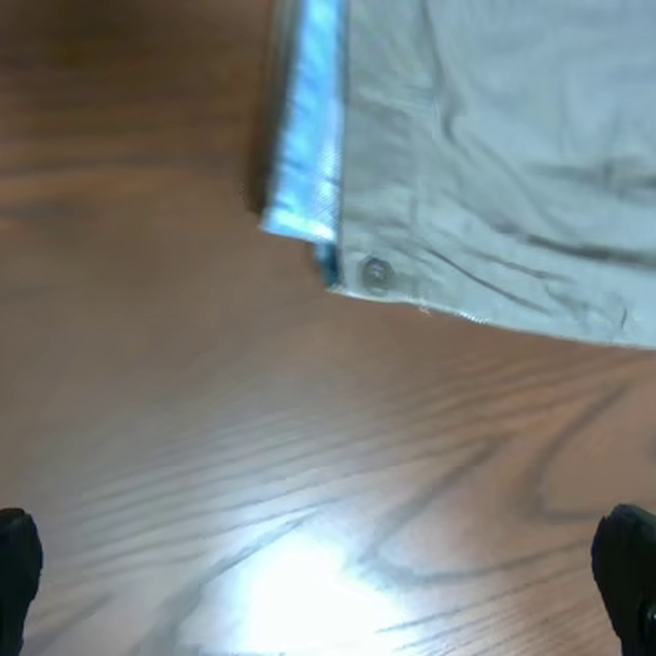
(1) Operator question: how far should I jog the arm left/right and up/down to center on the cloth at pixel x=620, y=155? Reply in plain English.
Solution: That's 0.18 m to the right and 0.01 m up.
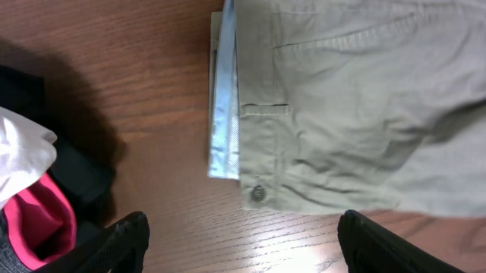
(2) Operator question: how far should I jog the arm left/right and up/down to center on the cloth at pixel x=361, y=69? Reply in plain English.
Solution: That's 0.12 m to the right and 0.02 m up.
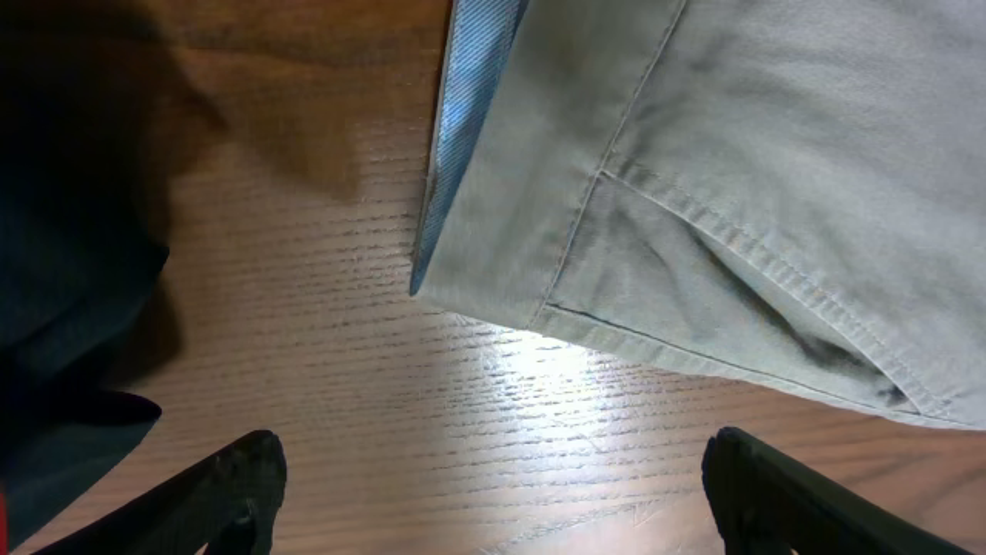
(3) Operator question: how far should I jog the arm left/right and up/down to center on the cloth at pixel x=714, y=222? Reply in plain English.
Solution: That's 0.07 m to the right and 0.02 m up.
